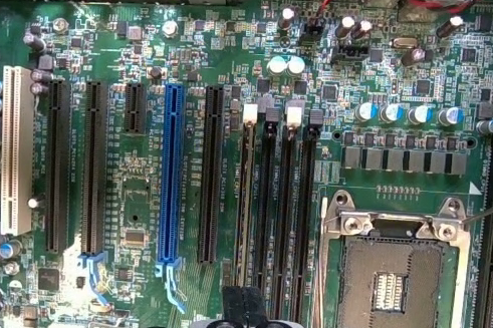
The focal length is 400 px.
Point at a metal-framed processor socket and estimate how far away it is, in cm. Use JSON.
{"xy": [391, 287], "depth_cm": 20.3}
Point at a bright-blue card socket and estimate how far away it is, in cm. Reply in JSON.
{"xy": [172, 173], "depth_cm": 20.1}
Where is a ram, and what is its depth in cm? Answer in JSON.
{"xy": [247, 201], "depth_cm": 20.3}
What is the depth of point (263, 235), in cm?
20.5
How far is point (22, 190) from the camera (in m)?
0.202
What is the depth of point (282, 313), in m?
0.206
